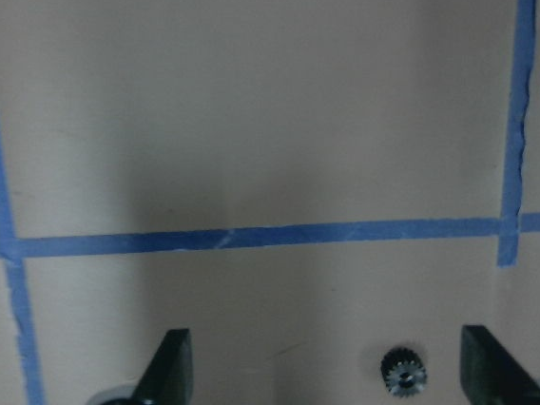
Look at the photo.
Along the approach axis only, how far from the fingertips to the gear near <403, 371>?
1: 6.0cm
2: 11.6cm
1
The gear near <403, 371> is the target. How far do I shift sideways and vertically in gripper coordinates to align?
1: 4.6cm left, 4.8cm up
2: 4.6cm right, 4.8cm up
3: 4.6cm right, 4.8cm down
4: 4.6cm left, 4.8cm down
3
